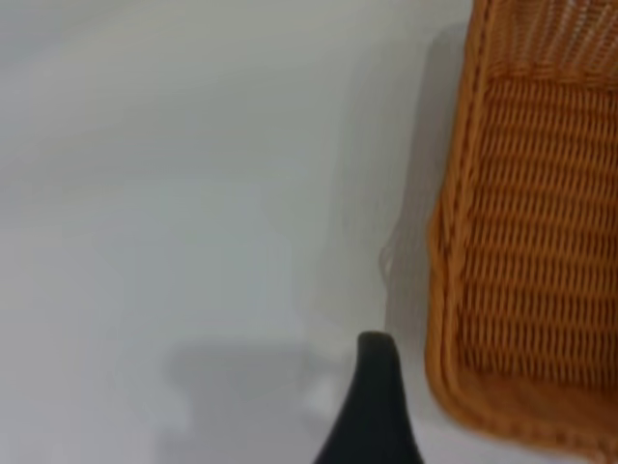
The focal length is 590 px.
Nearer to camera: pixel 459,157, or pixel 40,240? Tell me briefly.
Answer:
Looking at pixel 459,157 and pixel 40,240, the camera sits closer to pixel 459,157.
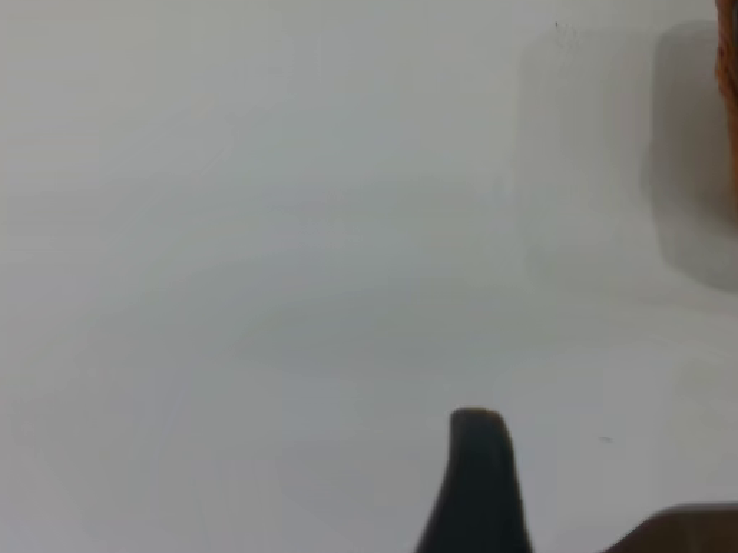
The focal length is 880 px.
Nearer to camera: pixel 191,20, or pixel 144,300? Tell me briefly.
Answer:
Looking at pixel 191,20 and pixel 144,300, the camera sits closer to pixel 144,300.
